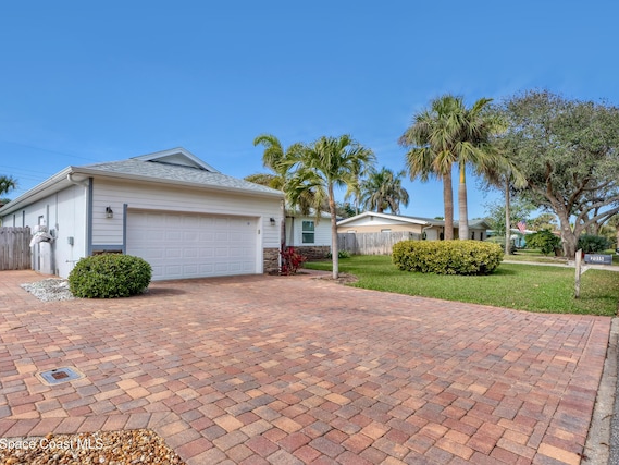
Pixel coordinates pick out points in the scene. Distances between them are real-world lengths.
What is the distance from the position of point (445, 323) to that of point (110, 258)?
6.83 m

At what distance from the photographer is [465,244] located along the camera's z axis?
1247cm

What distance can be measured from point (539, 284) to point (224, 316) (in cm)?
906

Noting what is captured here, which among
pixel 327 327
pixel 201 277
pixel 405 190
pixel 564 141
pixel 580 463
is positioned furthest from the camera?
pixel 405 190

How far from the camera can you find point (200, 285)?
9185 mm

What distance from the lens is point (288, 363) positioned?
3823mm

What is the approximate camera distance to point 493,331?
5.31 m

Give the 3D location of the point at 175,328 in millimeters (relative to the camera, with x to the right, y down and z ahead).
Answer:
(-1961, 1402, 5091)

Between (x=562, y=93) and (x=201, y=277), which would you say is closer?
(x=201, y=277)

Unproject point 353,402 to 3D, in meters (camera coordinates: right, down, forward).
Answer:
(0.37, 1.44, 2.98)

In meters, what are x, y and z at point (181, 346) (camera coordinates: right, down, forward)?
(-1.58, 1.40, 4.28)

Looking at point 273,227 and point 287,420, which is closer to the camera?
point 287,420

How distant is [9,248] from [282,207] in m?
10.8

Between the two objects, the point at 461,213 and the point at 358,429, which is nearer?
the point at 358,429

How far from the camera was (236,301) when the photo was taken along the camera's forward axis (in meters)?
7.21

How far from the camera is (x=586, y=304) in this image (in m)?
7.32

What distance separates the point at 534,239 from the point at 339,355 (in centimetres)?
2753

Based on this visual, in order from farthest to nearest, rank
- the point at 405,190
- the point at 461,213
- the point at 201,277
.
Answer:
the point at 405,190 → the point at 461,213 → the point at 201,277

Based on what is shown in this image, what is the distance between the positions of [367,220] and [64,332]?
79.0 feet

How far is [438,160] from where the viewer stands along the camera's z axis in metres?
13.6

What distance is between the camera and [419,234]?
2536cm

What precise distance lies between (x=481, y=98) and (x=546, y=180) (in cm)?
1044

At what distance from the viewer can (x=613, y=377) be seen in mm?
3661
